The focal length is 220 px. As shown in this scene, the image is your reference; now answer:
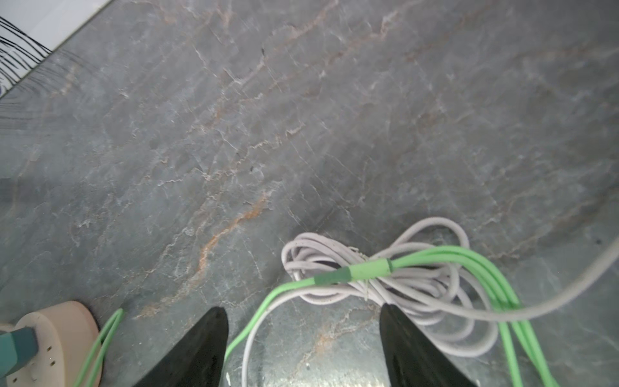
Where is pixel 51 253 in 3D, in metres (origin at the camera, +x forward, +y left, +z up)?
(0.254, 0.295, -0.068)

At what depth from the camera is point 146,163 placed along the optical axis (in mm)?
214

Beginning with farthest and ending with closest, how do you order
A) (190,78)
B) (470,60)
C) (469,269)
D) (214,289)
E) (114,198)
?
1. (114,198)
2. (190,78)
3. (214,289)
4. (470,60)
5. (469,269)

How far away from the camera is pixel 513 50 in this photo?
124mm

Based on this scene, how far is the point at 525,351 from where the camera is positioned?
4.23 inches

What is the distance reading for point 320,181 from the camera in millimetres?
155

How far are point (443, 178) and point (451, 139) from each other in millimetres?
22

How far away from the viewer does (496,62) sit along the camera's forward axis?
4.96 inches

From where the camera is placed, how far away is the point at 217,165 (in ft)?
0.61

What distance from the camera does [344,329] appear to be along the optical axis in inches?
5.62

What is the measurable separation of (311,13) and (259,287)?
201mm

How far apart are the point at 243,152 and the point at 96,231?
192 millimetres

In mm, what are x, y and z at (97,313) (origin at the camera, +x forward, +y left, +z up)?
(221, 209, -116)

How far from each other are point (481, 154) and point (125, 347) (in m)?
0.33

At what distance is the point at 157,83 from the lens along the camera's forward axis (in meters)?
0.22

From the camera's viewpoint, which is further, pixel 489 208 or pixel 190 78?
pixel 190 78

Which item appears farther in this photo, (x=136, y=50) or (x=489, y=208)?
(x=136, y=50)

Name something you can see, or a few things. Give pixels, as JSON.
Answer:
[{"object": "coiled white cable", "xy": [404, 296]}]
